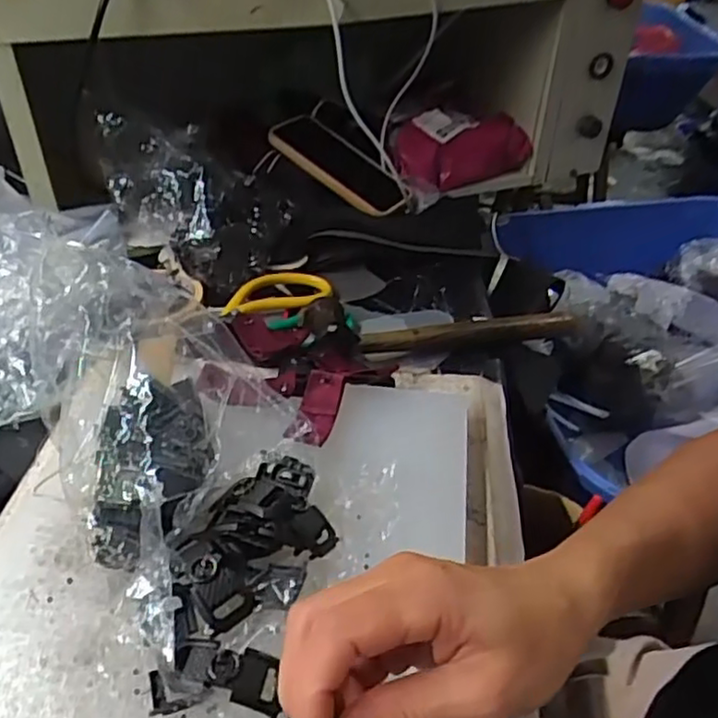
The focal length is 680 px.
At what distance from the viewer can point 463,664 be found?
24.0 centimetres

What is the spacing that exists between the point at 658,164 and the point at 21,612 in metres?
2.622

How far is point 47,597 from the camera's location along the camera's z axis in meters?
0.349

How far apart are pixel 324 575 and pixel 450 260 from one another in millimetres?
408

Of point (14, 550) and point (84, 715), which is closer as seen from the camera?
point (84, 715)

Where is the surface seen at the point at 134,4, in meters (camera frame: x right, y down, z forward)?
(-0.184, -0.291, 0.556)

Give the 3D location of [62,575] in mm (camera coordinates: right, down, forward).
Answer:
(-157, 115, 360)

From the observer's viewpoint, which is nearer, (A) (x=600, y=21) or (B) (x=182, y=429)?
(B) (x=182, y=429)

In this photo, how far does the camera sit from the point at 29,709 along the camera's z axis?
0.306m

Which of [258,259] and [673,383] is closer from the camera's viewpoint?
[258,259]

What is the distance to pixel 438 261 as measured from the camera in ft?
2.248

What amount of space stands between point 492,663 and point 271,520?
0.501ft

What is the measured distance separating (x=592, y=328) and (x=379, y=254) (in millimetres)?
363

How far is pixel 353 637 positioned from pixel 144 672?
15.1cm

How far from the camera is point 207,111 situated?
79.9 cm

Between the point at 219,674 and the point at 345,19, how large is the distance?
0.558m

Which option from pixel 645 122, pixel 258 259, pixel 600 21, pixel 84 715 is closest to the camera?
pixel 84 715

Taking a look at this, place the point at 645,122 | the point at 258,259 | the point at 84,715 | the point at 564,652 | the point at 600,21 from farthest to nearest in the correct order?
1. the point at 645,122
2. the point at 600,21
3. the point at 258,259
4. the point at 84,715
5. the point at 564,652

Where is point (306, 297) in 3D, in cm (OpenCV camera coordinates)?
(-4.8, -5.6, 62.0)

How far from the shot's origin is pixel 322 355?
502mm

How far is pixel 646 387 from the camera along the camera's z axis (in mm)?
838

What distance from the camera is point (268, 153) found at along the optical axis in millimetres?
746

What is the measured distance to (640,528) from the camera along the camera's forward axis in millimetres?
318
